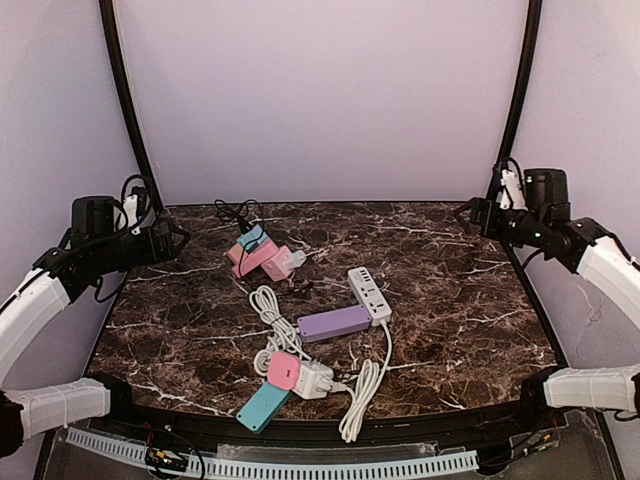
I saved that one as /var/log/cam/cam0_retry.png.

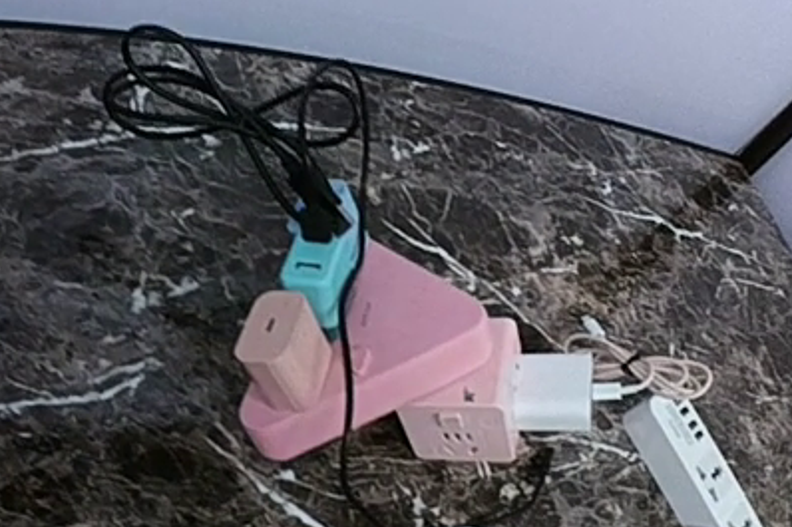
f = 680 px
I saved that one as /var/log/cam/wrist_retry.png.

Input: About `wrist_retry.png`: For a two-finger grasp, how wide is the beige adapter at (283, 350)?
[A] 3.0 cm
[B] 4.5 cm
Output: [B] 4.5 cm
